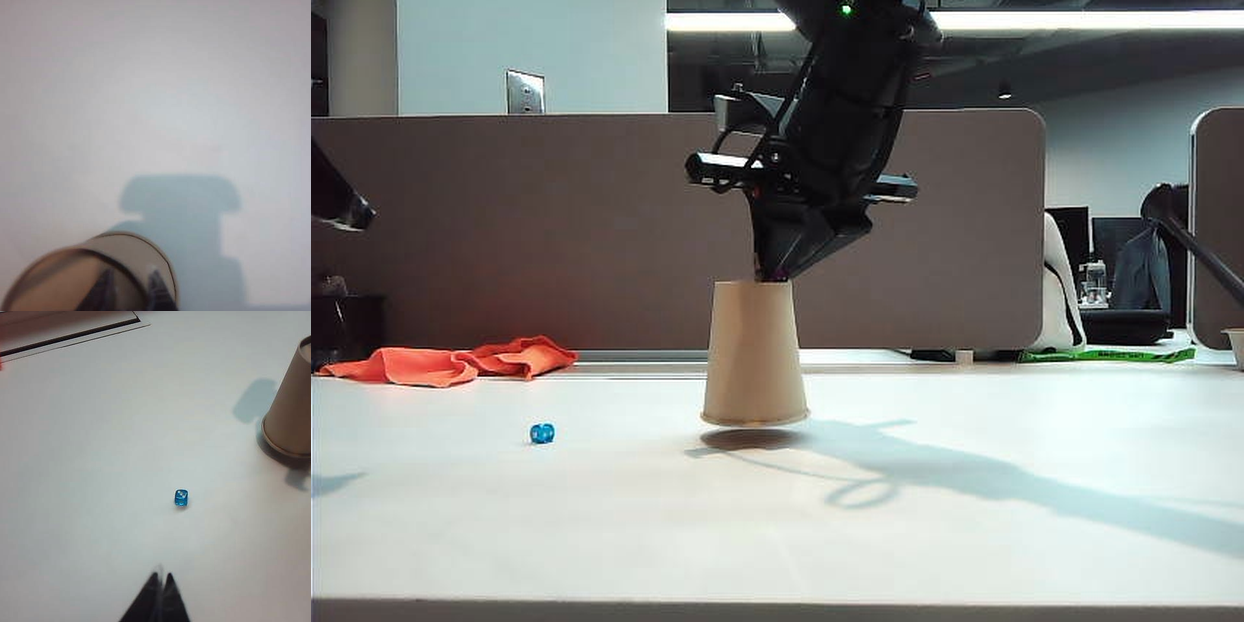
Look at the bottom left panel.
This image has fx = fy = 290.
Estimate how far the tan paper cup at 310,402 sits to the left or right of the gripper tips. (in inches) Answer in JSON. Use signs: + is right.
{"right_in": 4.4}
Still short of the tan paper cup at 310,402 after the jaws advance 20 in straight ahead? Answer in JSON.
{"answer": false}
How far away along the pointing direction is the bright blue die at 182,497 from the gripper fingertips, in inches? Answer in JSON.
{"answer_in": 6.1}
